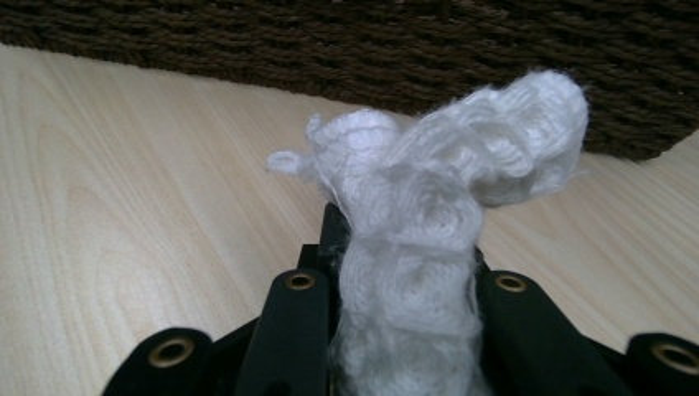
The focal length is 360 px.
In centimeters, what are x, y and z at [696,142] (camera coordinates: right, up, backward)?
(20.8, 3.3, -21.3)

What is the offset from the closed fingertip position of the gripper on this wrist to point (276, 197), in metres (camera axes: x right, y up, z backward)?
(-0.043, 0.007, -0.054)

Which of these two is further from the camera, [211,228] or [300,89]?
[300,89]

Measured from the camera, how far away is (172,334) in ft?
0.21

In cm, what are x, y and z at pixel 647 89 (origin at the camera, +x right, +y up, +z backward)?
(13.8, 5.0, -16.5)

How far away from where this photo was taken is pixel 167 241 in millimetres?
150

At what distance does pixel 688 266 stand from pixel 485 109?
17.0 centimetres

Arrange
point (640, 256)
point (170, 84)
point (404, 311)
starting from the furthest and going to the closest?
point (170, 84)
point (640, 256)
point (404, 311)

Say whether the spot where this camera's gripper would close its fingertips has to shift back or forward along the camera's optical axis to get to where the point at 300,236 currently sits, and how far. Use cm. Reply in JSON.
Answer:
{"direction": "forward", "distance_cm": 4.5}

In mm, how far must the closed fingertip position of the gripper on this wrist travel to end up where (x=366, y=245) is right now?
40

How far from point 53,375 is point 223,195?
3.42 inches

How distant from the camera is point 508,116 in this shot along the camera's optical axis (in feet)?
0.25

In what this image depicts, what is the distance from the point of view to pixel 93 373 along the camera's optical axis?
12.4 cm

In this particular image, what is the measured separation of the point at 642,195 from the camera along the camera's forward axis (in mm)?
188

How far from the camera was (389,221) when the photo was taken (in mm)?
72

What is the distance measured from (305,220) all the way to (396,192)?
94mm

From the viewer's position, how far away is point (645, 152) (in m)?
0.19

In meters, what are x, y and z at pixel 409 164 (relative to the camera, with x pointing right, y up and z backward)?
(0.013, 0.007, -0.075)

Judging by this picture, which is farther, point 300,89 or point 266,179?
point 300,89

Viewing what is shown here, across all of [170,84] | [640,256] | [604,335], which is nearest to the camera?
[604,335]

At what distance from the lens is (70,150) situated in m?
0.17

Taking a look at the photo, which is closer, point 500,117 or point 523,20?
point 500,117

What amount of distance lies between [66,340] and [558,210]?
0.712 feet

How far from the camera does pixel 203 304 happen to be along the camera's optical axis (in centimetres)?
13.9

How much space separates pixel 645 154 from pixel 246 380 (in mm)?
233

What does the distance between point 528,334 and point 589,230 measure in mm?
145

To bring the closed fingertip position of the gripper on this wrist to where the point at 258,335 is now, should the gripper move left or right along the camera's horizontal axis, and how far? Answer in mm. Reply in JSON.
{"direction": "left", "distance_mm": 24}
